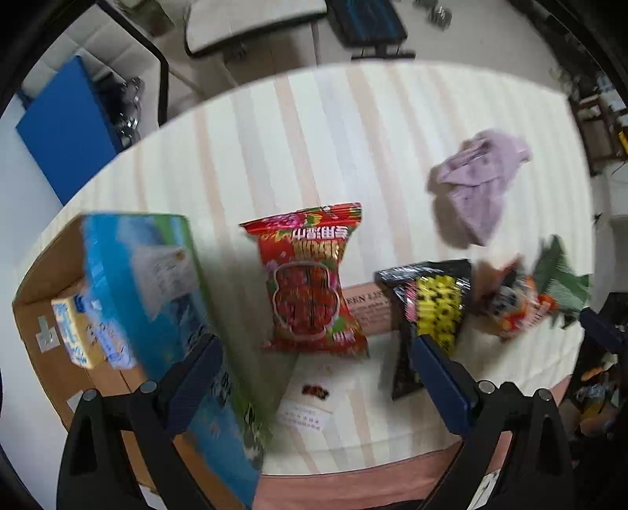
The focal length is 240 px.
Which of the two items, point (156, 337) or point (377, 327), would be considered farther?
point (377, 327)

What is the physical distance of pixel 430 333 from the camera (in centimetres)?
17.2

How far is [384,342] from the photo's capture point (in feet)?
0.66

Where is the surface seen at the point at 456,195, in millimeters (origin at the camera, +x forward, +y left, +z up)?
(157, -109, 54)

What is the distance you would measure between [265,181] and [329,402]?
0.21m

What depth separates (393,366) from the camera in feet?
0.67

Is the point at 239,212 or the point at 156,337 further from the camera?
the point at 239,212

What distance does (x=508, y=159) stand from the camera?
140 mm

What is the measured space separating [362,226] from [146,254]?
156 millimetres

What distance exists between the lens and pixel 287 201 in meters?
0.18

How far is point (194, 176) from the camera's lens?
0.592 feet

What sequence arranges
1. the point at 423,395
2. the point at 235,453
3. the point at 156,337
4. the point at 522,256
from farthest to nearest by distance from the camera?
the point at 423,395
the point at 522,256
the point at 235,453
the point at 156,337

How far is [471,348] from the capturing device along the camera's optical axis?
20.0 centimetres

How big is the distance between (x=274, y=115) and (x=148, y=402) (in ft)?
0.66

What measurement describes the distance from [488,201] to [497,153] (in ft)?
0.15

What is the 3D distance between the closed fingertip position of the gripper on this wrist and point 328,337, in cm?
6.0

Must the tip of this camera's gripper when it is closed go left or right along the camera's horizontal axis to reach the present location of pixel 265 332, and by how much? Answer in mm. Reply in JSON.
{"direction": "left", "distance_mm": 42}

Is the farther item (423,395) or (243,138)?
(423,395)

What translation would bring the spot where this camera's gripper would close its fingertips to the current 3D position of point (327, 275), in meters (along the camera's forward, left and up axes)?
(0.044, -0.010, 0.028)

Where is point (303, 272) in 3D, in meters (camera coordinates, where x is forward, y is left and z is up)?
(0.175, 0.008, -0.005)

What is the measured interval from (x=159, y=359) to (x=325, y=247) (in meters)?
0.13

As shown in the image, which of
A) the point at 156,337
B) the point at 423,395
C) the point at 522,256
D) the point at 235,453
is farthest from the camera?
the point at 423,395

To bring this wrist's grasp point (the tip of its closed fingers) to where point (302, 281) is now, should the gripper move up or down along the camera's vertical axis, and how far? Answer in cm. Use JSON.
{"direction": "up", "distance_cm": 2.3}

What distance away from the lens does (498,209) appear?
142 millimetres

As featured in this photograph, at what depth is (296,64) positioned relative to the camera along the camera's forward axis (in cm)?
76.1

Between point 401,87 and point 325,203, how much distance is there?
0.420 feet

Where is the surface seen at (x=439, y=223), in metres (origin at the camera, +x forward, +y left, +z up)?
(0.179, -0.103, 0.035)
